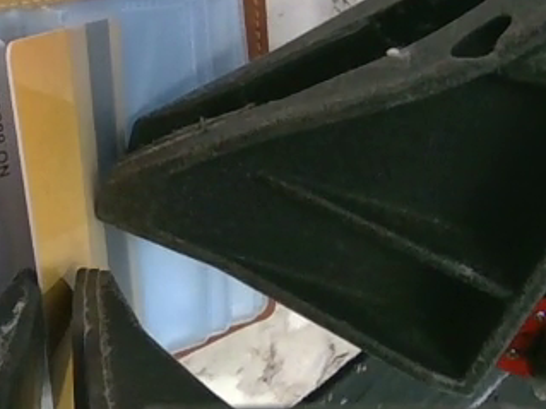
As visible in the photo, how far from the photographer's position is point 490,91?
0.13 meters

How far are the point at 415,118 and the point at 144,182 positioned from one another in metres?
0.05

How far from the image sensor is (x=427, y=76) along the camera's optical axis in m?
0.12

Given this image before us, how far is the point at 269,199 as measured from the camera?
0.14m

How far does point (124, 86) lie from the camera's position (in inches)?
6.62

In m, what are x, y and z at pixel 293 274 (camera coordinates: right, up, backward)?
(0.003, -0.014, -0.151)

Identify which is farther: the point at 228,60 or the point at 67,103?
the point at 228,60

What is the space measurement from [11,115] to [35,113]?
12mm

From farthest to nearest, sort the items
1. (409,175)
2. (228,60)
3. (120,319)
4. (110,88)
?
(228,60) → (110,88) → (409,175) → (120,319)

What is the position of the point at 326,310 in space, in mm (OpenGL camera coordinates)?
(9, -20, -149)

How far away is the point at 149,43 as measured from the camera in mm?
174

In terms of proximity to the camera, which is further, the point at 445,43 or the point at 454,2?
the point at 454,2

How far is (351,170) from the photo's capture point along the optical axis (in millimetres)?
138

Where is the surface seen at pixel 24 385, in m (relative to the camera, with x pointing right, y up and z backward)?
(-0.035, -0.026, -0.100)

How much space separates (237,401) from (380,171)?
0.402ft

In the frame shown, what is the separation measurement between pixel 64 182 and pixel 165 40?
5.0 centimetres

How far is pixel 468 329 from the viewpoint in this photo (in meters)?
0.14

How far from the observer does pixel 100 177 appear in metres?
0.16

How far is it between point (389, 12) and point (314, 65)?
1.8 centimetres

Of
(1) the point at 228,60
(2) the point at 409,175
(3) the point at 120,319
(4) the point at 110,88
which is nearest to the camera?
(3) the point at 120,319

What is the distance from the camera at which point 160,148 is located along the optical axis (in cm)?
14.8

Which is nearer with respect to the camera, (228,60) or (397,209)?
(397,209)
